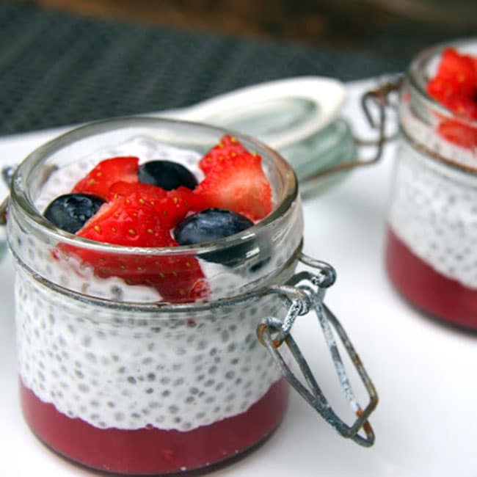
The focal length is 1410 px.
Distance of pixel <16, 40> from the lens (centimeters)? Roughly is fine. Number only.
=> 56
Need the closer of the blueberry at <215, 231> and pixel <38, 72> to the camera.
=> blueberry at <215, 231>
Is the sliced strawberry at <140, 268> farther from the camera than the jar lid at <288, 123>?
=> no
I'm trying to figure out if the glass jar at <145, 340> or pixel <428, 395> is closer to the camera. Which?
=> glass jar at <145, 340>
In this picture, how far from the camera is the metal wire clasp at <280, 334> (centimeters)? Roughly is fine. Number only.
=> 30
Find the depth of pixel <56, 398>. [centimeters] Roughly is fine. Number only.
=> 32
Determine the distance from the glass jar at <145, 340> to the blueberry at <215, 231>. [centimeters] Roughly is fine. Number only.
=> 3
